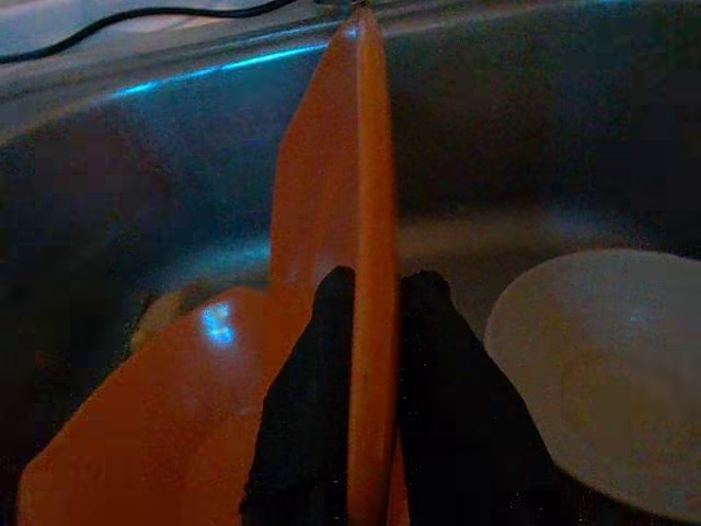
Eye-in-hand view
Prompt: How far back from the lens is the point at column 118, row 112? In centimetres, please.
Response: The depth of the point at column 118, row 112 is 30.0 centimetres.

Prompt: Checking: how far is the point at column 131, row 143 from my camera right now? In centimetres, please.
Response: The point at column 131, row 143 appears at a camera distance of 30.9 centimetres.

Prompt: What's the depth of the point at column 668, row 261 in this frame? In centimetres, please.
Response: From the lens, the point at column 668, row 261 is about 28.1 centimetres away.

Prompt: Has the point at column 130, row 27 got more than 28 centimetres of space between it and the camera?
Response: Yes.

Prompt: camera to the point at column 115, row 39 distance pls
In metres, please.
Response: The camera sees the point at column 115, row 39 at a depth of 0.357 metres.

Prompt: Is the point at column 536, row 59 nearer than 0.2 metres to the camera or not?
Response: No.

